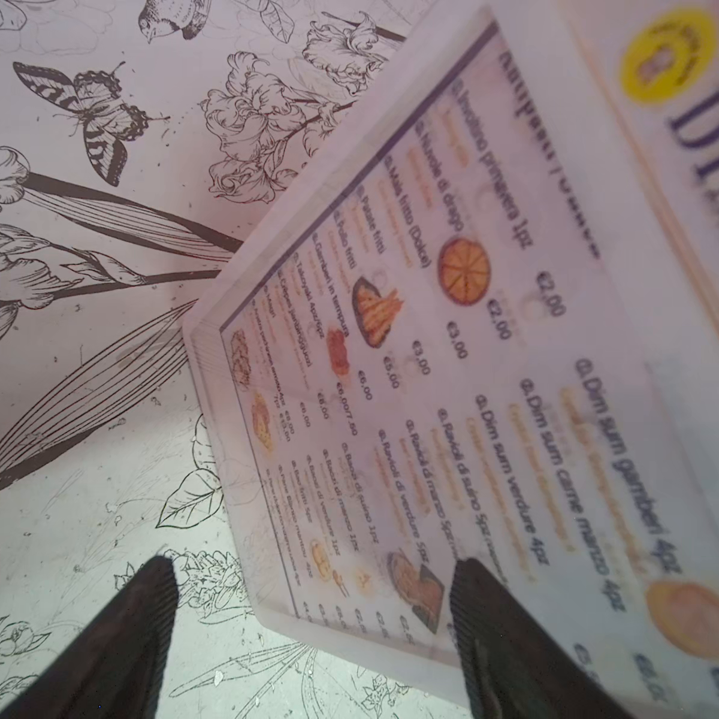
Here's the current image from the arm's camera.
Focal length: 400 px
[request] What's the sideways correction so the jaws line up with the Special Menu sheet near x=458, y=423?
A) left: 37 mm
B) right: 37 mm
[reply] B
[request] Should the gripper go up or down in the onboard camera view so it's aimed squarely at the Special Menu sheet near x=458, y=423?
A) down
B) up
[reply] B
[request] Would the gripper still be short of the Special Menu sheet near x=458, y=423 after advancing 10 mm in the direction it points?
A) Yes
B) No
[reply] A
